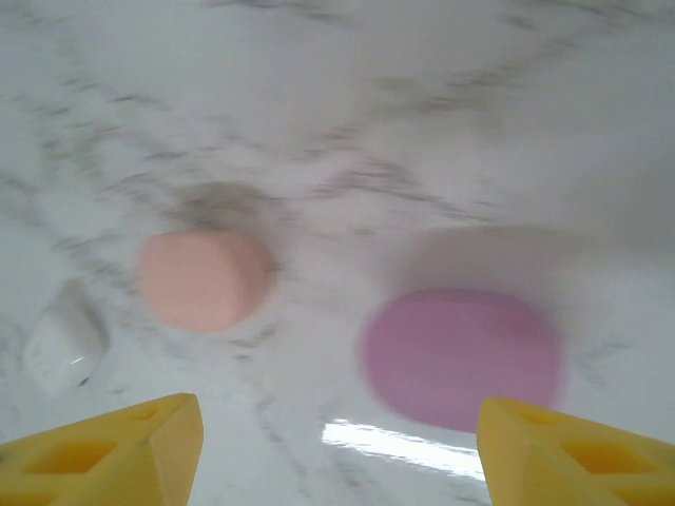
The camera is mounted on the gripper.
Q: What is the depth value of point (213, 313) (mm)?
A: 161 mm
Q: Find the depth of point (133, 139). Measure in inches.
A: 7.9 in
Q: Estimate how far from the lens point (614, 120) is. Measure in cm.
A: 11.4 cm
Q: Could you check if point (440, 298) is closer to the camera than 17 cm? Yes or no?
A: Yes
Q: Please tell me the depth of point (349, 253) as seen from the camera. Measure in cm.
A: 15.8 cm
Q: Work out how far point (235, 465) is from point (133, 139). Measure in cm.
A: 16.9 cm
